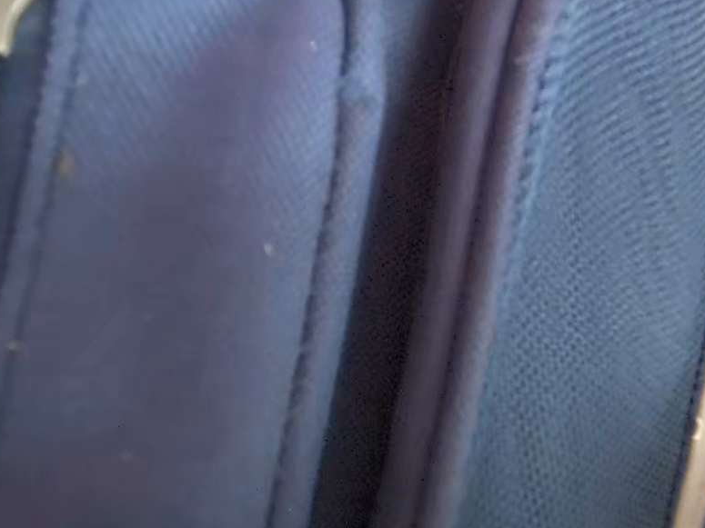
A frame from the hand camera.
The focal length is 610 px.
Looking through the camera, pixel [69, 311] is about 7.0 cm away.
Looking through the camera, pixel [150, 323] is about 7.5 cm away.
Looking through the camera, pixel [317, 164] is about 7.8 cm away.
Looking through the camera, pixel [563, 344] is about 9.9 cm away.
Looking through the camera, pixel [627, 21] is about 9.5 cm away.
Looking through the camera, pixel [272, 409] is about 8.3 cm away.
